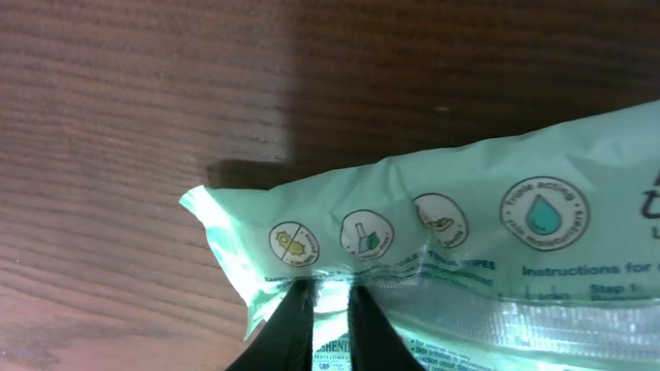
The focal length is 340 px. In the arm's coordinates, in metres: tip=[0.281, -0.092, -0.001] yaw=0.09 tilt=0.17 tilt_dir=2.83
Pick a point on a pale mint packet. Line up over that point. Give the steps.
Pale mint packet: at (493, 233)
Where the gripper would land: (329, 303)
Error right in the picture ≈ 0.040 m
Error up in the picture ≈ 0.028 m
Picture right, in the arm's axes = (cos(yaw), sin(yaw)) = (cos(0.09), sin(0.09)) = (0.996, 0.090)
Picture up, in the arm's axes = (-sin(yaw), cos(yaw)) = (-0.090, 0.996)
Move = error right × picture right + error up × picture up = 0.040 × (0.996, 0.090) + 0.028 × (-0.090, 0.996) = (0.037, 0.031) m
Goal = tip + move = (0.281, -0.092) + (0.037, 0.031) = (0.318, -0.061) m
Distance to move = √(0.037² + 0.031²) = 0.048 m
Lined up to begin with (within 0.02 m)? 0.048 ≥ 0.02, so no
